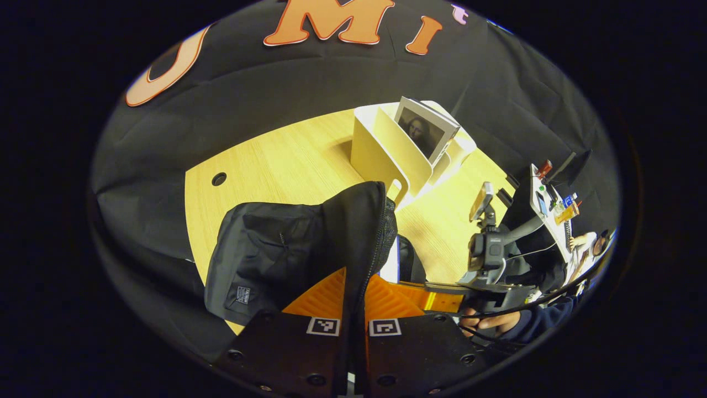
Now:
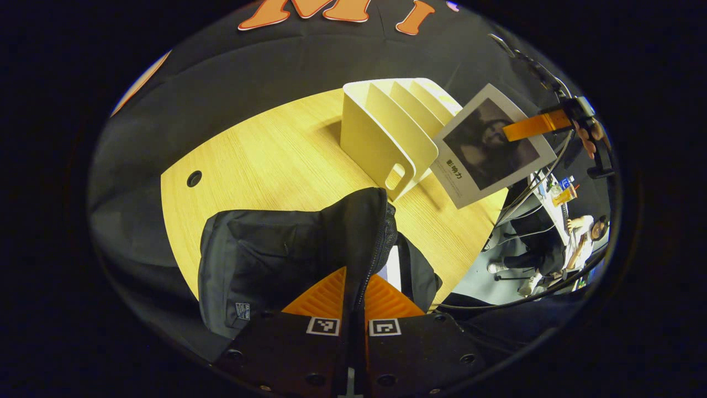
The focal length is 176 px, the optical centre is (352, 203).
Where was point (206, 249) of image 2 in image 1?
[223, 236]
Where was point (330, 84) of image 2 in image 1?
[344, 104]
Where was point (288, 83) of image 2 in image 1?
[308, 102]
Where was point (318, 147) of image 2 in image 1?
[331, 163]
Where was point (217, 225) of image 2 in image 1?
[235, 217]
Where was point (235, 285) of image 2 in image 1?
[241, 270]
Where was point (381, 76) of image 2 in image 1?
[391, 98]
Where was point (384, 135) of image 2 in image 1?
[385, 153]
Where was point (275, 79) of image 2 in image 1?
[297, 98]
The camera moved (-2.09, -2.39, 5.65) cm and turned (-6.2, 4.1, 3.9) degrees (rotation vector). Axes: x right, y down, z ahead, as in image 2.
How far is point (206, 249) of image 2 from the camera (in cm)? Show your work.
Same point in image 1: (223, 236)
Lens distortion: too large to triangulate
Estimated depth ≈ 23.9 cm
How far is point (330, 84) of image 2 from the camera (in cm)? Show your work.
Same point in image 1: (344, 104)
Lens distortion: too large to triangulate
Estimated depth ≈ 53.1 cm
